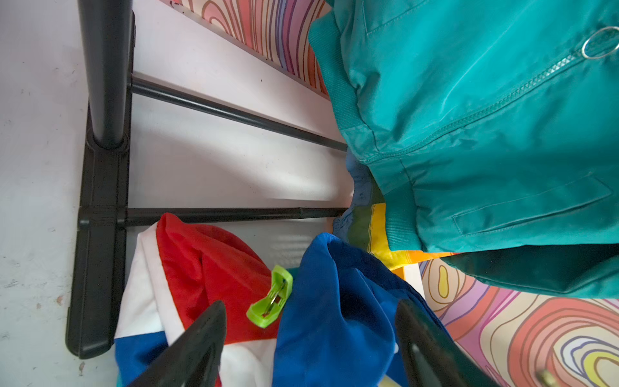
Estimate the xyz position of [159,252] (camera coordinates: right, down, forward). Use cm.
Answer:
(-12.8, 4.9, 18.3)

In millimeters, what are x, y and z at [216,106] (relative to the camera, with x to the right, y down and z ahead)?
(-148, -123, 339)

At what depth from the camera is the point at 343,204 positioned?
0.531 meters

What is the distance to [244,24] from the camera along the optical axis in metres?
0.439

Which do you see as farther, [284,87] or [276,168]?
[284,87]

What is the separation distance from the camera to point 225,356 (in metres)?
0.154

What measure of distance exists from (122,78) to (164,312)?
16.5 centimetres

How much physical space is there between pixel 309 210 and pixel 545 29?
13.88 inches

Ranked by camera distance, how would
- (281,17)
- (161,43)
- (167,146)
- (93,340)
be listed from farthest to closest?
(281,17), (161,43), (167,146), (93,340)

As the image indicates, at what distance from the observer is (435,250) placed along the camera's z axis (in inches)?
10.06

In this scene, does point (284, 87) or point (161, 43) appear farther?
point (284, 87)

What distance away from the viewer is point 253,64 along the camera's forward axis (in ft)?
1.489

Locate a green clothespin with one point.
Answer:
(270, 296)

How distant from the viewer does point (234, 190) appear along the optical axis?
35.5 centimetres

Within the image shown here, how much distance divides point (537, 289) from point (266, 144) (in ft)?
1.373

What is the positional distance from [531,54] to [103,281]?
427 millimetres

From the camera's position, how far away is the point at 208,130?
347 millimetres

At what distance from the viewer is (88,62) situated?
14.1 cm
